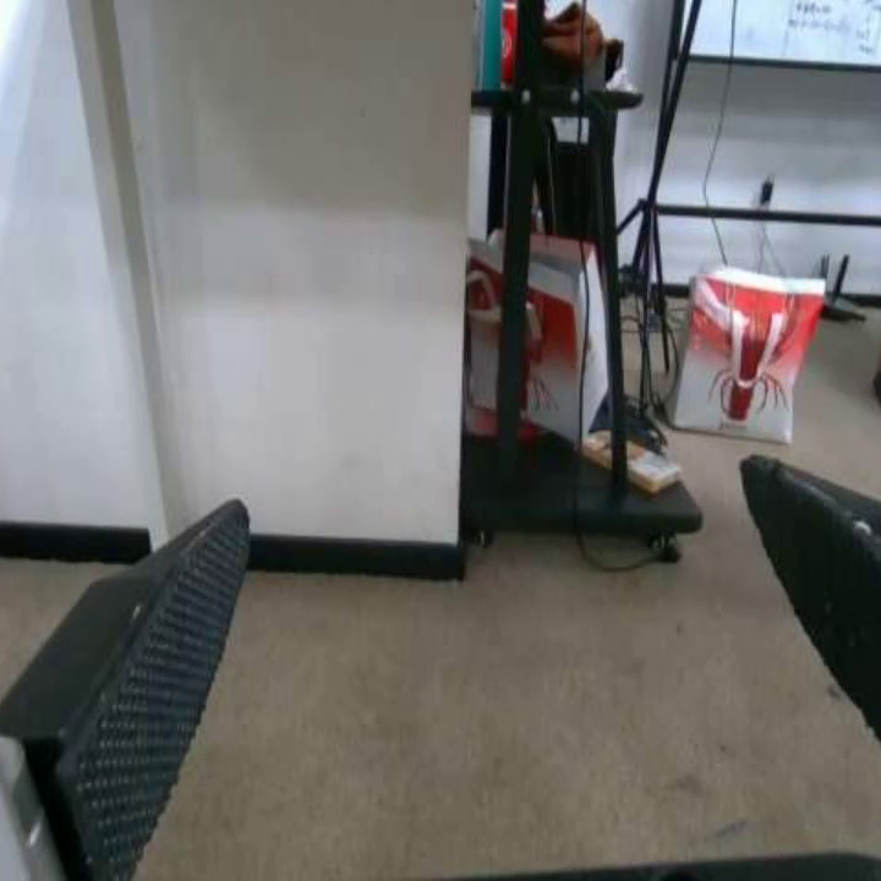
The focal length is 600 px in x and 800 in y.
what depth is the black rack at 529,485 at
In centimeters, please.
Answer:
107.1 cm.
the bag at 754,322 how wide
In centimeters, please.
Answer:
The bag at 754,322: about 27.2 cm.
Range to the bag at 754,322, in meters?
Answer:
The camera is 1.446 m from the bag at 754,322.
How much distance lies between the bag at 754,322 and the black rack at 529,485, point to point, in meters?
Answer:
It comes to 0.756 m.
